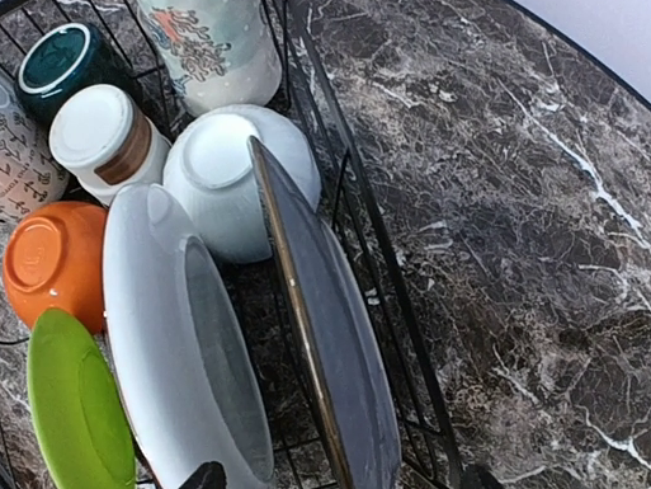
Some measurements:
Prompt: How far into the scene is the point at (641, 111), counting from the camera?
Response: 371 mm.

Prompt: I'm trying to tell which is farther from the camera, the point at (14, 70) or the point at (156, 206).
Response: The point at (14, 70).

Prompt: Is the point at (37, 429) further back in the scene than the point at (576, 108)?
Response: No.

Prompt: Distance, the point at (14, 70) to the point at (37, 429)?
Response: 462 mm.

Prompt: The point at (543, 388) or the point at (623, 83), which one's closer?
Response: The point at (543, 388).

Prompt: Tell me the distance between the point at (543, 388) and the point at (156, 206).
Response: 302 mm.

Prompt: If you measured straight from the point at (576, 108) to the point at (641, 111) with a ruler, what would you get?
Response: 92 mm.

